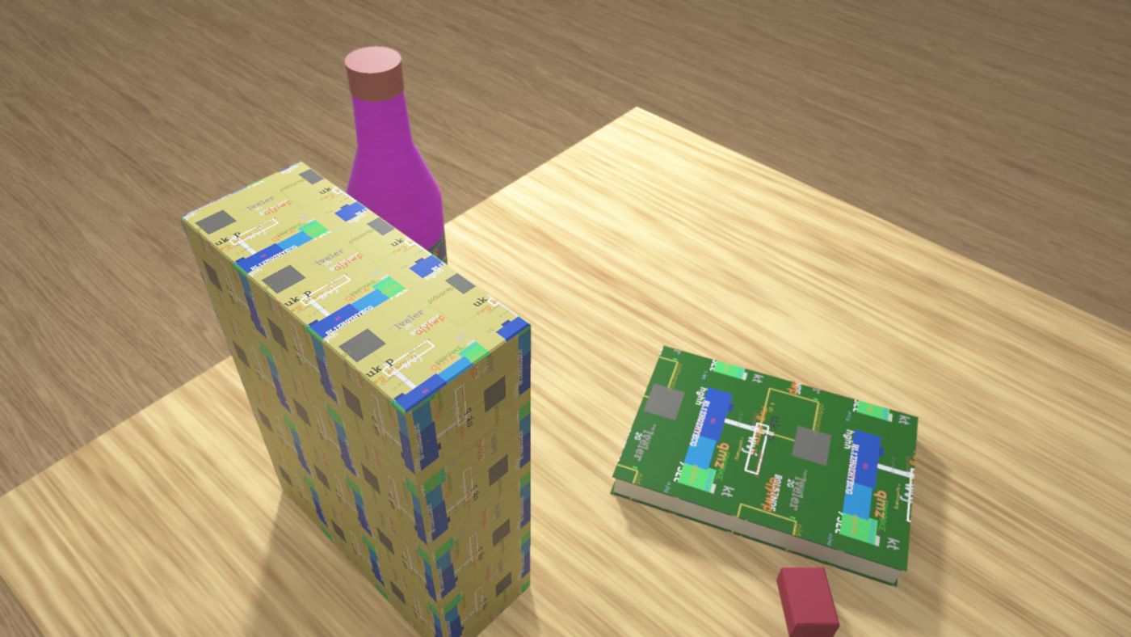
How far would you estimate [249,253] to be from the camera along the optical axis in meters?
0.349

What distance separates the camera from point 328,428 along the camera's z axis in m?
0.371

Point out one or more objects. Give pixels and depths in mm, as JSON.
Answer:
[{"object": "book", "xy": [774, 463], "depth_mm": 520}]

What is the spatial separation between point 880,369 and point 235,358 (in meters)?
0.445

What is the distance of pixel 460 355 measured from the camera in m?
0.311

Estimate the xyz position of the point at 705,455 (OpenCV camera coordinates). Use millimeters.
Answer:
(90, 88, 523)

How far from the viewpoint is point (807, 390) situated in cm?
56.5

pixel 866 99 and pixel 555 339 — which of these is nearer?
pixel 555 339

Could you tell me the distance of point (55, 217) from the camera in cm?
194.5

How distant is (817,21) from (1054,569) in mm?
2689

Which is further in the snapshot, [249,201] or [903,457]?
[903,457]

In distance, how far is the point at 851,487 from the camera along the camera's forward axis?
0.509m

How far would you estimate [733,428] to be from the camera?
53.9cm

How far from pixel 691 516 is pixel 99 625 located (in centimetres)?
34.5

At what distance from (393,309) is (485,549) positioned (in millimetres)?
143

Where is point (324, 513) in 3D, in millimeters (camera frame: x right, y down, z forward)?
(-138, 111, 467)

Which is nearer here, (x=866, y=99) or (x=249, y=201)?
(x=249, y=201)

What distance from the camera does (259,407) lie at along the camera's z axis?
1.461 feet
